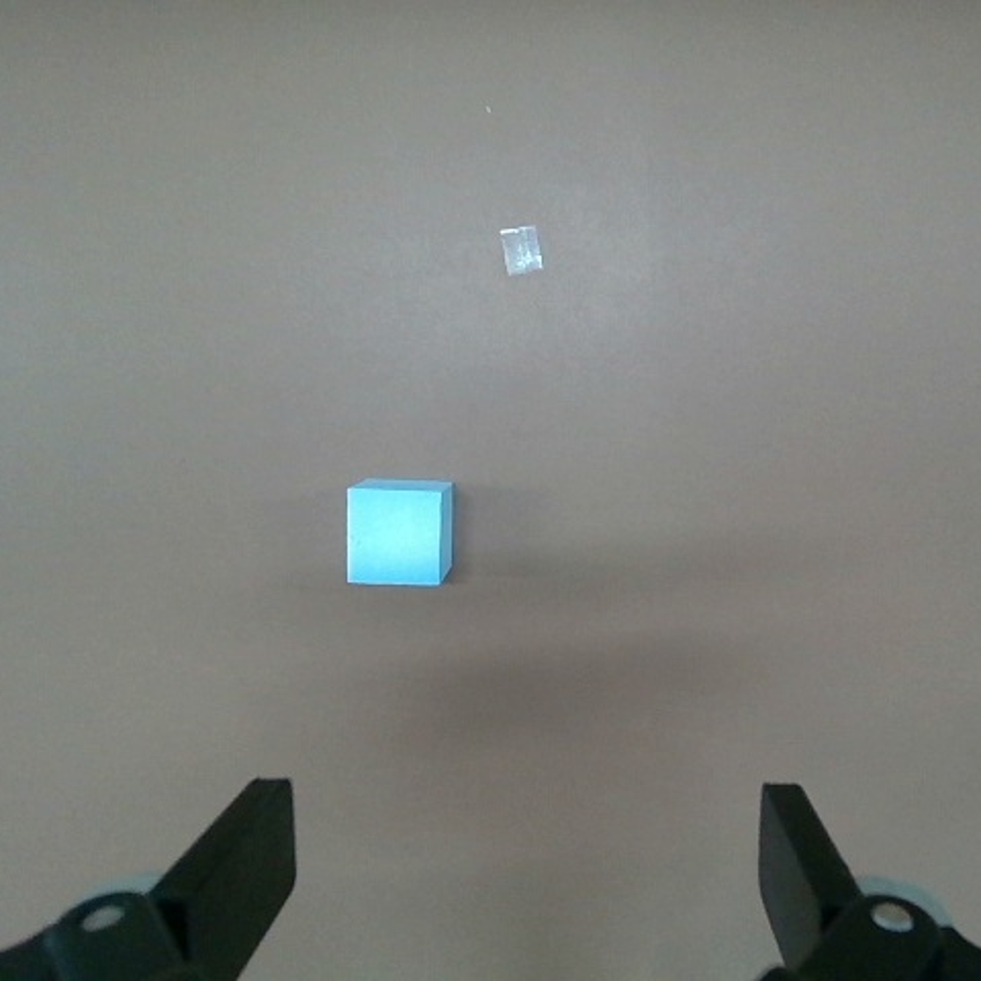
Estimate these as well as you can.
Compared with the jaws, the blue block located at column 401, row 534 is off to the left.
